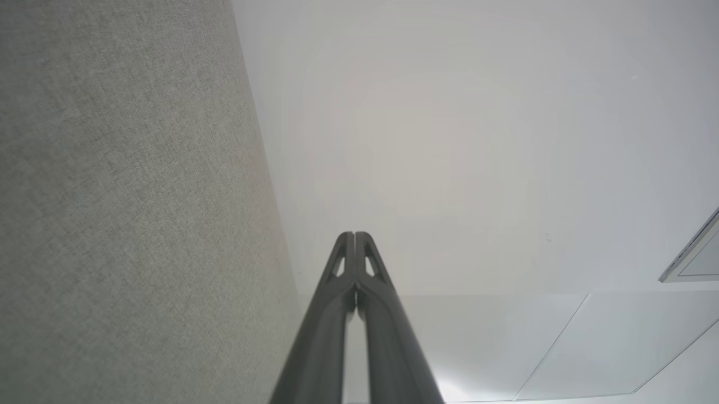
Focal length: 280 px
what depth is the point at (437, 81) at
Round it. Close to 44 cm.
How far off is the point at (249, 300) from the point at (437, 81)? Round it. The distance is about 41 cm.
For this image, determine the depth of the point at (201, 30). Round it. About 23 cm.
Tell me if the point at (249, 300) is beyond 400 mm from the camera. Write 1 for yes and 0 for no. 0
